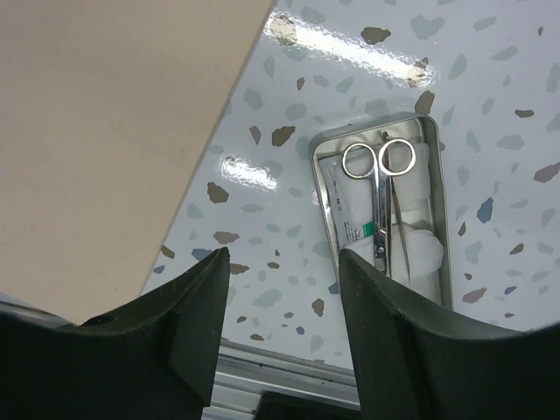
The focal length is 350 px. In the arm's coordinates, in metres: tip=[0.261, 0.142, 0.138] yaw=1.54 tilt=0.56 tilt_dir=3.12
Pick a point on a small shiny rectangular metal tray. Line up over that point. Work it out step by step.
Small shiny rectangular metal tray: at (413, 127)
Going straight down, the gripper lands at: (286, 186)
Gap right in the picture ≈ 0.093 m
Gap up in the picture ≈ 0.046 m
Picture right, in the arm's axes = (cos(yaw), sin(yaw)) = (cos(1.54), sin(1.54)) = (0.031, 1.000)
Picture up, in the arm's axes = (-sin(yaw), cos(yaw)) = (-1.000, 0.031)
Move = gap right · picture right + gap up · picture up = 0.093 · (0.031, 1.000) + 0.046 · (-1.000, 0.031) = (-0.043, 0.094) m
Target = tip + move = (0.261, 0.142) + (-0.043, 0.094) = (0.218, 0.236) m
Length of the move = √((-0.043)² + 0.094²) = 0.103 m
Lined up already (within 0.02 m)? 0.103 ≥ 0.02, so no
